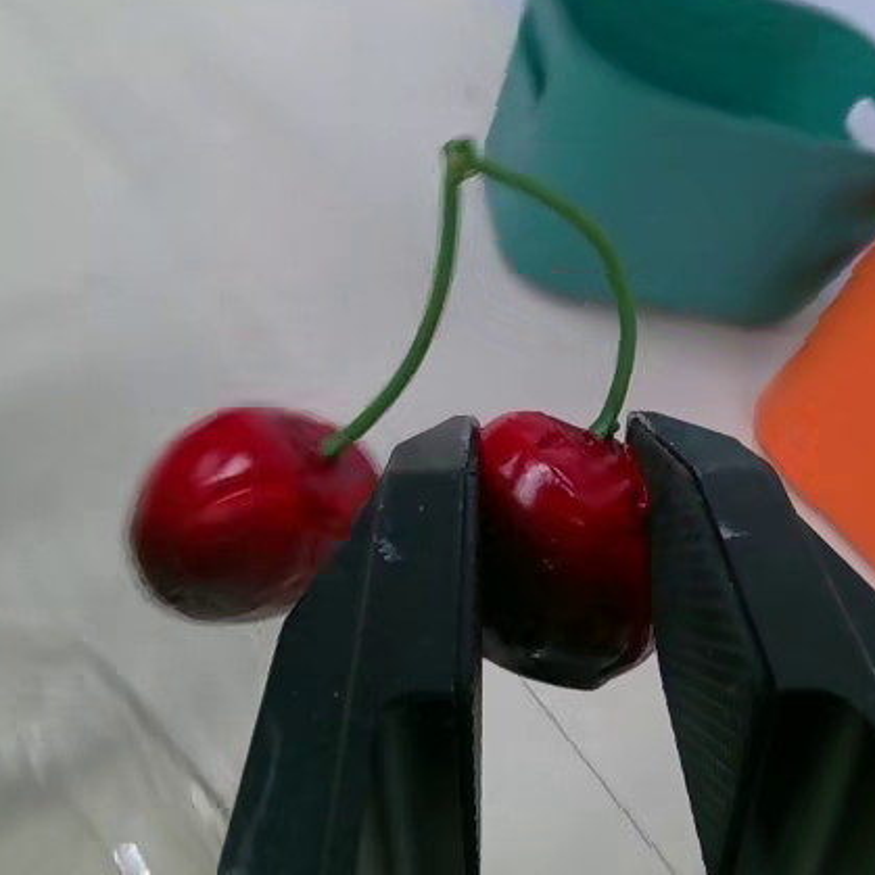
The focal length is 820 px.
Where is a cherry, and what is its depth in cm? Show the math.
Pixel: (245, 508)
Edges: (167, 604), (315, 418)
Size in pixels = √((315 - 167)² + (604 - 418)²) = 238 px
Real size ≈ 2.7 cm
Depth = focal length · real size / size in pixels = 820 · 2.7 / 238 = 9.3 cm
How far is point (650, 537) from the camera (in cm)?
8.6
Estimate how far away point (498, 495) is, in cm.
8.7
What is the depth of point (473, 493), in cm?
7.7
